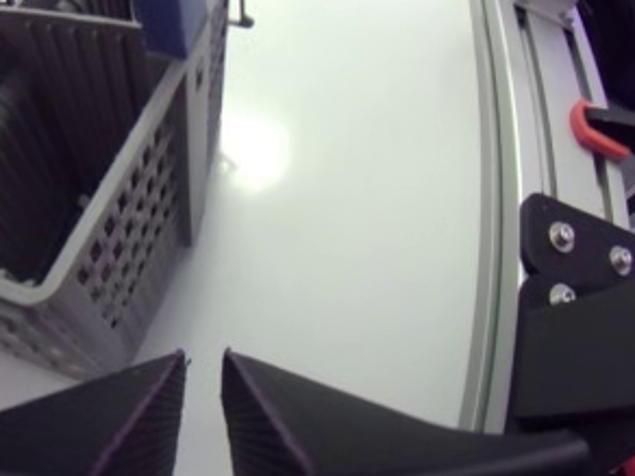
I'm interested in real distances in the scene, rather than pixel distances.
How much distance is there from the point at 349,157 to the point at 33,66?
0.161 m

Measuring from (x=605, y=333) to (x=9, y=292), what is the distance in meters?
0.168

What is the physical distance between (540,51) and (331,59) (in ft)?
0.436

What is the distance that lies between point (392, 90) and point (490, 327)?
146mm

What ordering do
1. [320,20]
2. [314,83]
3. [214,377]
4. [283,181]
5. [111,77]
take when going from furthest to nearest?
[320,20], [314,83], [283,181], [214,377], [111,77]

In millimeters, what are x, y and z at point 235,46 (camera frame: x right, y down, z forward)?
(-44, -112, 270)

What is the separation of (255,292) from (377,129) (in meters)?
0.114

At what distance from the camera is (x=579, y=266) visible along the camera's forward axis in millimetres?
200

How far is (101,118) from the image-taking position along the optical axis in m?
0.150

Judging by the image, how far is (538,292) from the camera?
0.190 m

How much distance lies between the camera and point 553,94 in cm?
25.4

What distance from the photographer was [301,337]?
0.686 ft

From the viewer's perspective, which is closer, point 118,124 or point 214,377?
point 118,124

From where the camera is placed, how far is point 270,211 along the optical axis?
0.231 metres

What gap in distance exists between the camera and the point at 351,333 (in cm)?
21.5

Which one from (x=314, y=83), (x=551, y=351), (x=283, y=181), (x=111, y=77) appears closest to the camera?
(x=111, y=77)

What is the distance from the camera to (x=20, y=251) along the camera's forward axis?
157 mm

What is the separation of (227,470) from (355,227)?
125mm

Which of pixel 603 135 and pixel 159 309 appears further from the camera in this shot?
pixel 603 135

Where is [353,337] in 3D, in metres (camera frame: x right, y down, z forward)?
(0.017, 0.044, 0.214)

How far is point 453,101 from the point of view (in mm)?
287

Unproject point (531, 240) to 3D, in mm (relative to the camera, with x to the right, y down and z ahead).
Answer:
(94, 1, 200)
